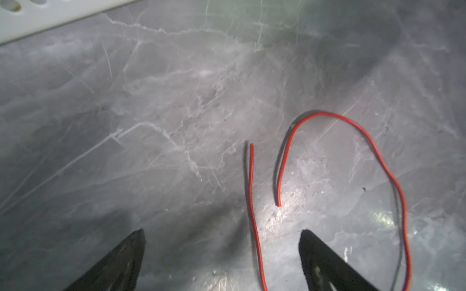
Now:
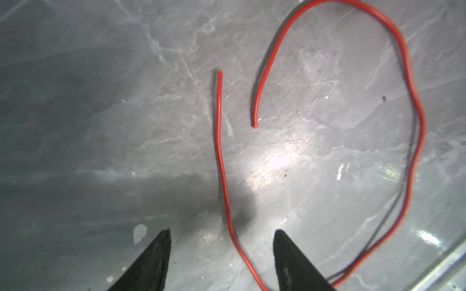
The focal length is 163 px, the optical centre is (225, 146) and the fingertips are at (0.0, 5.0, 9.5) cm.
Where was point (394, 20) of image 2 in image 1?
[364, 128]
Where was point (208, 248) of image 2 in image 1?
out of view
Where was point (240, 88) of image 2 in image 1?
[256, 191]
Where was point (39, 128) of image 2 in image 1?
[92, 241]
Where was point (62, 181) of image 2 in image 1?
out of view
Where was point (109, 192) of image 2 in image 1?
out of view
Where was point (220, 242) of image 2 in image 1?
out of view
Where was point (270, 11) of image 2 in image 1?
[273, 135]
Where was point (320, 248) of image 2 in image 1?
out of view
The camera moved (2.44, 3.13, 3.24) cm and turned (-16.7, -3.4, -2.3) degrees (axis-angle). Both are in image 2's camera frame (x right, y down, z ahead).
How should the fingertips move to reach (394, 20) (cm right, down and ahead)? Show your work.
Match in image 1: (364, 128)
Lens distortion: small, but non-square pixels can throw off triangulation
Depth ≈ 11.4 cm
Right of the camera ≈ 11.8 cm
Down from the camera ≈ -8.3 cm
Offset = (right, down, depth) − fingertips = (11.8, -8.3, 11.4) − (0.0, 5.0, 9.5) = (11.8, -13.3, 1.9) cm
If I closed now, would that point be between the fingertips? no
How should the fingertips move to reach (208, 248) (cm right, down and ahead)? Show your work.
Match in image 1: out of view, so can't triangulate
Depth ≈ 11.3 cm
Right of the camera ≈ -1.1 cm
Down from the camera ≈ 6.6 cm
Offset = (right, down, depth) − fingertips = (-1.1, 6.6, 11.3) − (0.0, 5.0, 9.5) = (-1.1, 1.6, 1.8) cm
If I closed now, would that point be between the fingertips? no
